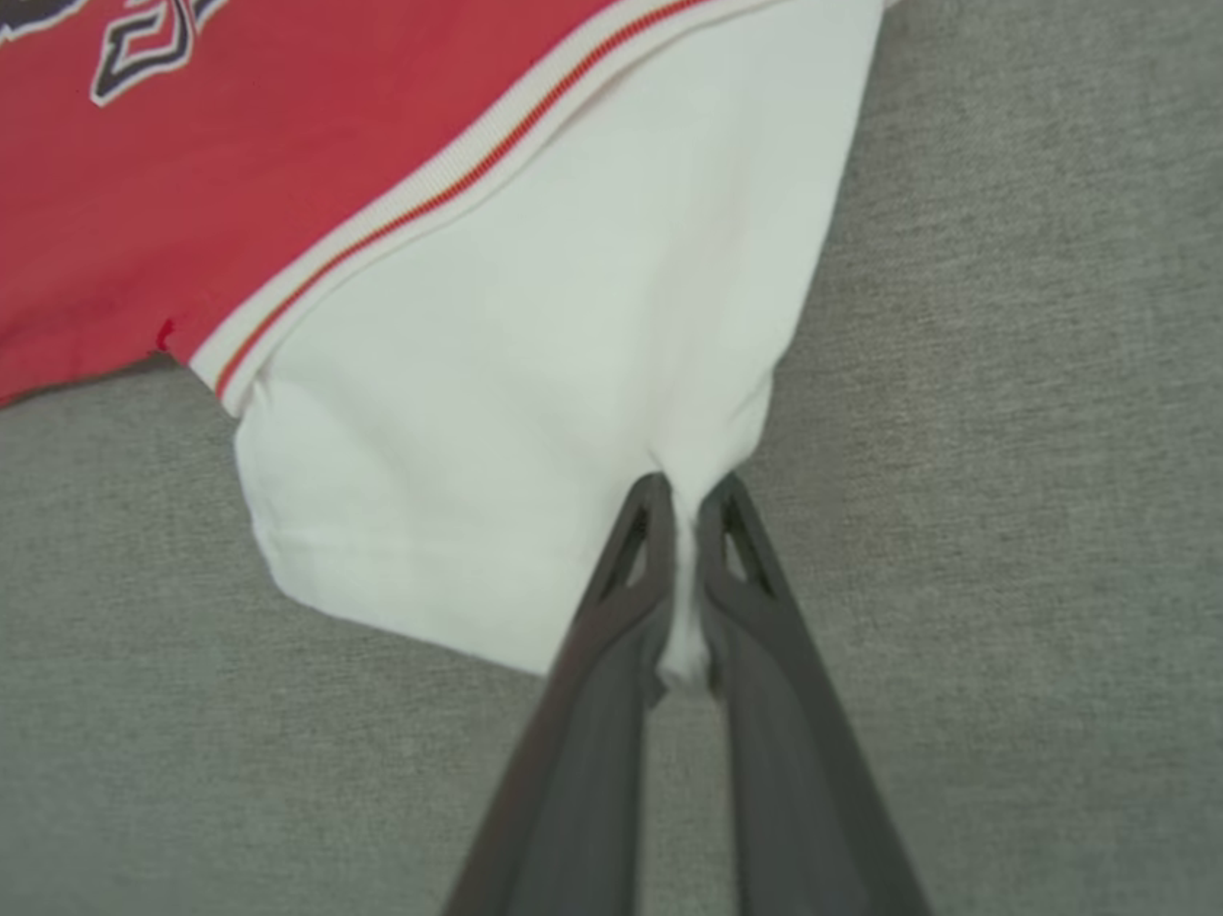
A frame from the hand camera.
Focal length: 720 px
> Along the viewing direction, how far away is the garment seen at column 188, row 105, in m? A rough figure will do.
Somewhere near 0.17 m.
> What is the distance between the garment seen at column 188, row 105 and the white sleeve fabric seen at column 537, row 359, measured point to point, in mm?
About 122 mm, straight-line.
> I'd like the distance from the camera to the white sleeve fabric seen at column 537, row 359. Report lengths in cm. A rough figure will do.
Approximately 13 cm.
